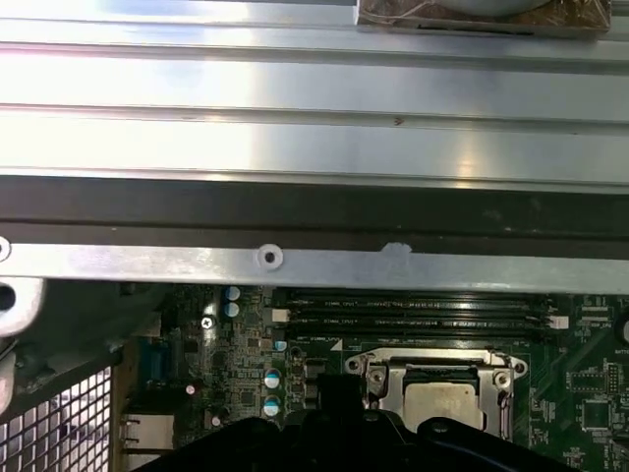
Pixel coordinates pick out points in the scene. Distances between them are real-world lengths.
Euclidean distance the spot at pixel (x=55, y=34) to the spot at pixel (x=481, y=316): 31.1 cm
the cpu cover at (x=388, y=379) z distance from camera: 21.1 cm
range to the spot at pixel (x=481, y=316): 21.8 cm
nearest pick (the spot at pixel (x=392, y=130), the spot at pixel (x=289, y=193)): the spot at pixel (x=289, y=193)
depth to the spot at pixel (x=75, y=151): 24.6 cm
